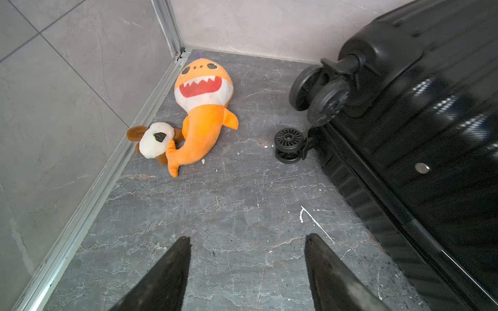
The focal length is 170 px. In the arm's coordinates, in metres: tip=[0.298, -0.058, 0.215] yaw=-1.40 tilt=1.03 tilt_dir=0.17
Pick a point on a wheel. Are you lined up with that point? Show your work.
Wheel: at (306, 79)
Spot straight below the gripper: (247, 260)
Offset right in the image ~ 0.061 m
Offset up in the image ~ 0.149 m
Image right, in the arm's axes = (cos(yaw), sin(yaw)) = (cos(-1.40), sin(-1.40)) = (0.170, -0.985)
Image up, in the arm's axes = (-sin(yaw), cos(yaw)) = (0.985, 0.170)
Move = offset right * image right + offset up * image up = 0.061 * (0.170, -0.985) + 0.149 * (0.985, 0.170) = (0.157, -0.035) m
Goal = tip + move = (0.298, -0.058) + (0.157, -0.035) = (0.455, -0.093) m
Length of the move = sqrt(0.157**2 + (-0.035)**2) = 0.161 m
Lined up (within 0.02 m)? 0.161 >= 0.02, so no
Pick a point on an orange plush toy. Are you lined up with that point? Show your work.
Orange plush toy: at (203, 85)
Spot straight below the gripper: (247, 260)
Offset right in the image ~ -0.083 m
Offset up in the image ~ 0.259 m
Image right, in the arm's axes = (cos(yaw), sin(yaw)) = (cos(-1.40), sin(-1.40)) = (0.170, -0.985)
Image up, in the arm's axes = (-sin(yaw), cos(yaw)) = (0.985, 0.170)
Move = offset right * image right + offset up * image up = -0.083 * (0.170, -0.985) + 0.259 * (0.985, 0.170) = (0.241, 0.126) m
Goal = tip + move = (0.298, -0.058) + (0.241, 0.126) = (0.539, 0.068) m
Length of the move = sqrt(0.241**2 + 0.126**2) = 0.272 m
Lined up (within 0.02 m)? 0.272 >= 0.02, so no
